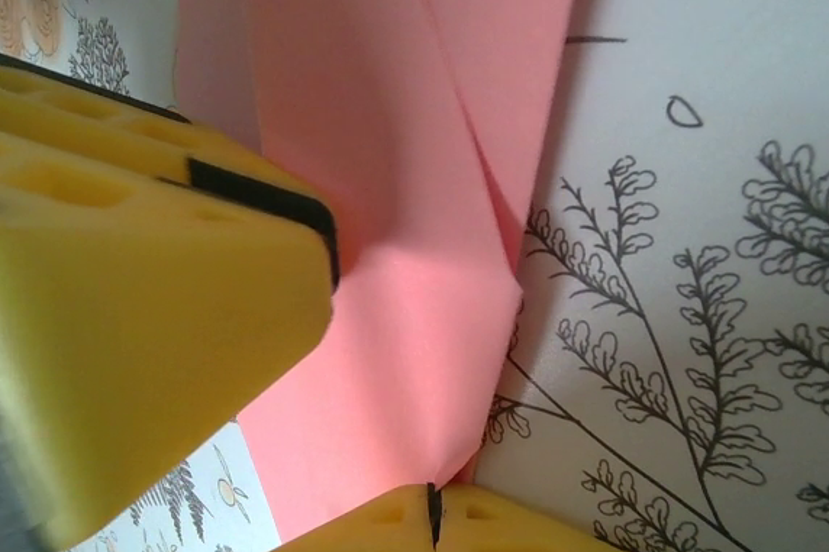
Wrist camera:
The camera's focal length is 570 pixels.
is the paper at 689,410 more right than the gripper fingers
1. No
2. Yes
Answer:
2
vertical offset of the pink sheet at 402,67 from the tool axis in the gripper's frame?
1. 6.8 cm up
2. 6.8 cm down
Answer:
1
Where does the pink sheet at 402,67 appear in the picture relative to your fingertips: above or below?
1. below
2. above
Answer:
2
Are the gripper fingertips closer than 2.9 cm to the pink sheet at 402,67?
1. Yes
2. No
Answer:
2
